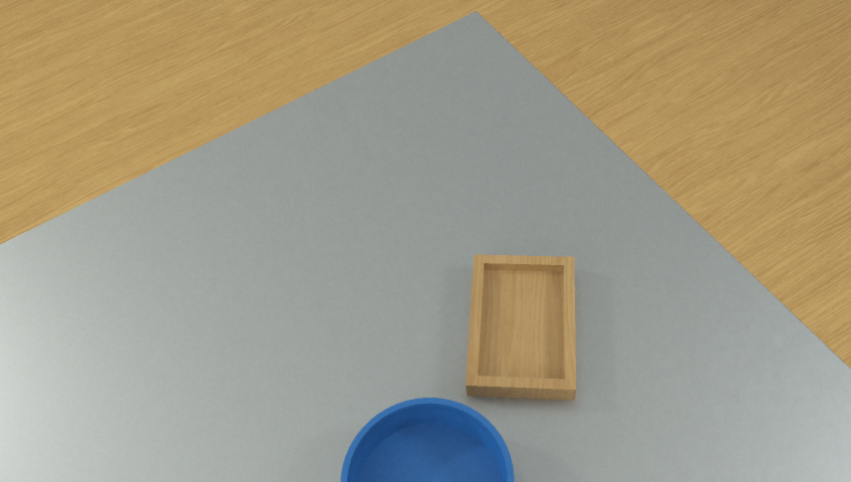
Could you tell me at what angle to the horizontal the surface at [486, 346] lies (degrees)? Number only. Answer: 0
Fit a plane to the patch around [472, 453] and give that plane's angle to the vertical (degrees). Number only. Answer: 90
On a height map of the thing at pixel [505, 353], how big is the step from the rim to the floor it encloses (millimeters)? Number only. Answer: 8
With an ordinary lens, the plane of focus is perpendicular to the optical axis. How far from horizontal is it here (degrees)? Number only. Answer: 35
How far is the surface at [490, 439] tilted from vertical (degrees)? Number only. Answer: 4
